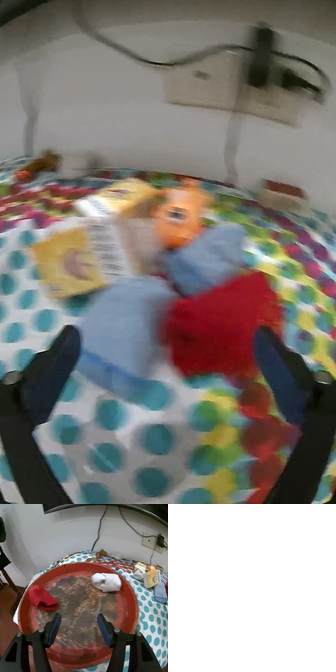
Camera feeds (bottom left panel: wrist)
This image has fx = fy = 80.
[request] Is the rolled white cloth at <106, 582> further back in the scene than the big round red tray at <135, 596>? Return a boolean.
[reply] True
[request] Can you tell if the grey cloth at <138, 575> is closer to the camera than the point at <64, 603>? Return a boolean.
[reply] False
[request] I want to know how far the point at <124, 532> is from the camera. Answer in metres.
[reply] Looking through the camera, the point at <124, 532> is about 0.316 m away.
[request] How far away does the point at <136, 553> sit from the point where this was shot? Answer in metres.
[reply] Measured from the camera, the point at <136, 553> is 0.372 m away.
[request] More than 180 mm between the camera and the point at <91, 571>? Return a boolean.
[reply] True
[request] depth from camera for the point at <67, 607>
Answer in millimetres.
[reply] In this image, the depth of the point at <67, 607> is roughly 212 mm.
